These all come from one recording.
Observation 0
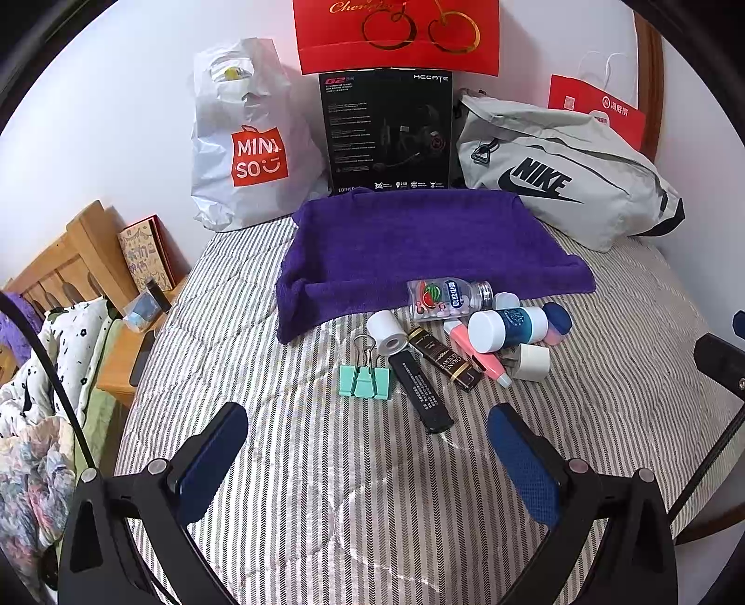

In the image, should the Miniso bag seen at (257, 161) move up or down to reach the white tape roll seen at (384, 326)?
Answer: down
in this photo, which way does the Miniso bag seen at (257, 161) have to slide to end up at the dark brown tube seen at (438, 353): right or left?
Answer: right
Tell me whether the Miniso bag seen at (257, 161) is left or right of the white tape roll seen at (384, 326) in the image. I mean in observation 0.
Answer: left
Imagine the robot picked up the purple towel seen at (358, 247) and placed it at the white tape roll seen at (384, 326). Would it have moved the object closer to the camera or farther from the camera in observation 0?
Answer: closer
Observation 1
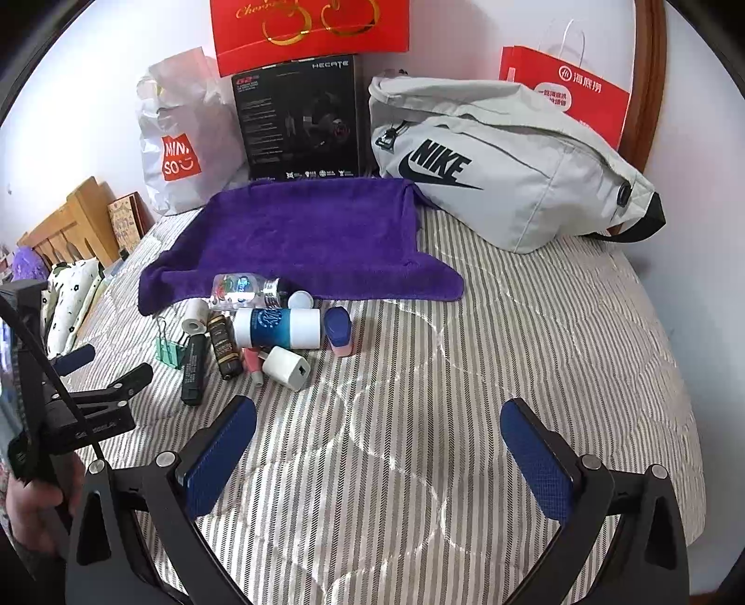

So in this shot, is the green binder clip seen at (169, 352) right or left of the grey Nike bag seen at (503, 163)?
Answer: left
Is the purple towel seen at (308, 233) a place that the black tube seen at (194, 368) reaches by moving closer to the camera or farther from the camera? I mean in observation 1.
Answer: farther
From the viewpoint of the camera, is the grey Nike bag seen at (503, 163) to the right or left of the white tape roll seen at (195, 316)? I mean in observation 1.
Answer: right
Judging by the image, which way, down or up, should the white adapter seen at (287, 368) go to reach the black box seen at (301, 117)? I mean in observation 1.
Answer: up
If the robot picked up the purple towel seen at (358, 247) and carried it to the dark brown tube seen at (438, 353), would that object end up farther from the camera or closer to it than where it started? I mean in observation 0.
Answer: closer
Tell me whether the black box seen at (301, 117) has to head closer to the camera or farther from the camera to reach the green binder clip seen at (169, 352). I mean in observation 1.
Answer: closer
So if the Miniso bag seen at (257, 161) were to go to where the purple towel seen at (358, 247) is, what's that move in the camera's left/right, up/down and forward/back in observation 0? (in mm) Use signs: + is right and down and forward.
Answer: [145, 132, 25]
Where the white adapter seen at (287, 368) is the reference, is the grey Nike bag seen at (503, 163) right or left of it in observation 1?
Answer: right
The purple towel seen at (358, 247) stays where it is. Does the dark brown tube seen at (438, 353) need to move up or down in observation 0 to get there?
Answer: up
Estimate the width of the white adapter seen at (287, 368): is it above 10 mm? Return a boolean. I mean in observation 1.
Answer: true
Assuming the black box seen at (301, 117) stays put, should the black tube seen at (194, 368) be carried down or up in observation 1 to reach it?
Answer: up
